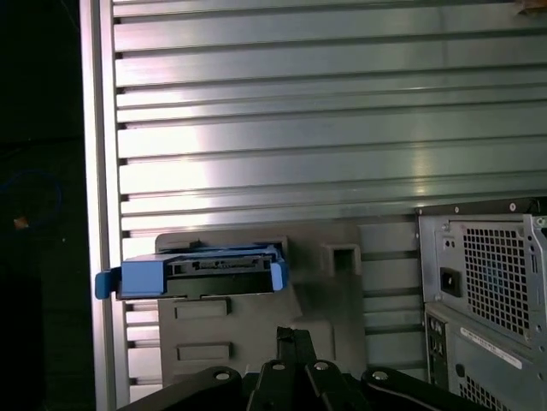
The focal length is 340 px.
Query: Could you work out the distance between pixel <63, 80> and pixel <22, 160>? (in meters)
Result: 0.317 meters
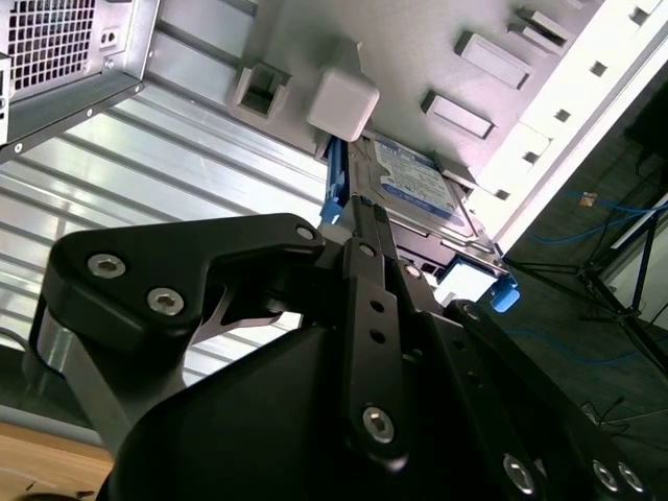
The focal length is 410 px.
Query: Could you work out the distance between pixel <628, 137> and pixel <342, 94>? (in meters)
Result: 1.287 meters
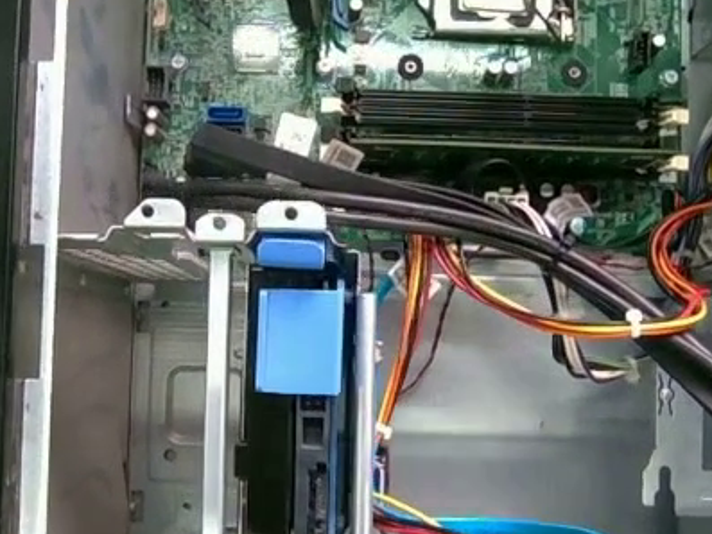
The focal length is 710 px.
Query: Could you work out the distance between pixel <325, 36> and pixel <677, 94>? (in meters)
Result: 0.162 meters
